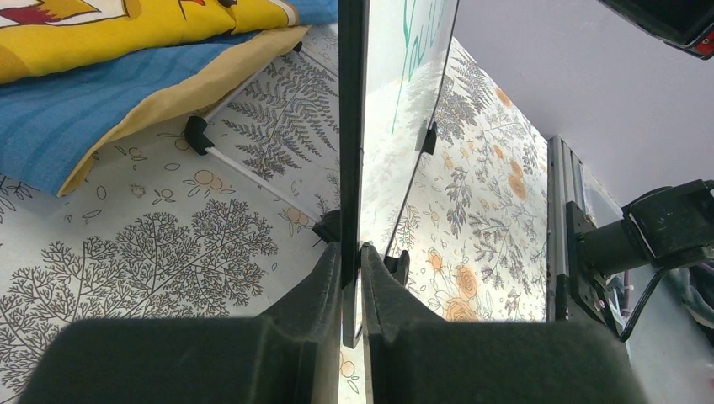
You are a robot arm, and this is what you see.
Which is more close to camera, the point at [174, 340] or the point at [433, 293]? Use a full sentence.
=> Comparing the point at [174, 340] and the point at [433, 293], the smaller distance from the camera belongs to the point at [174, 340].
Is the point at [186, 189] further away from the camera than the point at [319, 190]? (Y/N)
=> N
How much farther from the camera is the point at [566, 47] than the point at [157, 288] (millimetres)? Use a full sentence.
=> Subtracting the depth of the point at [157, 288] from that of the point at [566, 47] gives 448mm.
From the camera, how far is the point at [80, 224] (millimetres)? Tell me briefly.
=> The depth of the point at [80, 224] is 167mm.
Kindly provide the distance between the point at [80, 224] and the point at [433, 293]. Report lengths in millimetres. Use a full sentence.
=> The 3D distance between the point at [80, 224] and the point at [433, 293] comes to 234mm.
